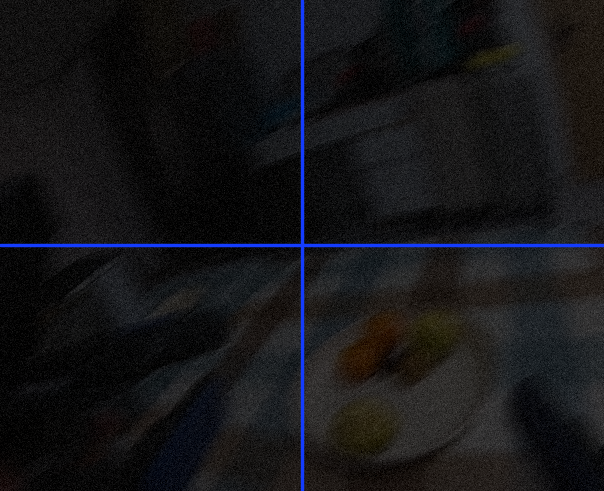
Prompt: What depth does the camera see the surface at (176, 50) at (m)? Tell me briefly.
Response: It's about 2.53 m away.

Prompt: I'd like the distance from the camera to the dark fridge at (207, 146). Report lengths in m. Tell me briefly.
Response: About 2.39 m from the camera.

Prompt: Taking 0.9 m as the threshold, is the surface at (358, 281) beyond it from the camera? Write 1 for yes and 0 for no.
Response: 0

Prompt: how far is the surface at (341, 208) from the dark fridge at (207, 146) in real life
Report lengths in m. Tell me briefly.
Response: Roughly 1.18 m in a straight line.

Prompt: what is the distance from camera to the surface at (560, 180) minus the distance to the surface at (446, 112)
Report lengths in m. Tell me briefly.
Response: 0.25 m more distance.

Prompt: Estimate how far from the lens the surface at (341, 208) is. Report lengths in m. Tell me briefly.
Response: Somewhere near 2.78 m.

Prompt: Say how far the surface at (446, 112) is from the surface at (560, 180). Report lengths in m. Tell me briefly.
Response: I get 1.05 m.

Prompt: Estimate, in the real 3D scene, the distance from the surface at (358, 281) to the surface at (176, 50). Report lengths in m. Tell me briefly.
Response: I'd say 2.93 m.

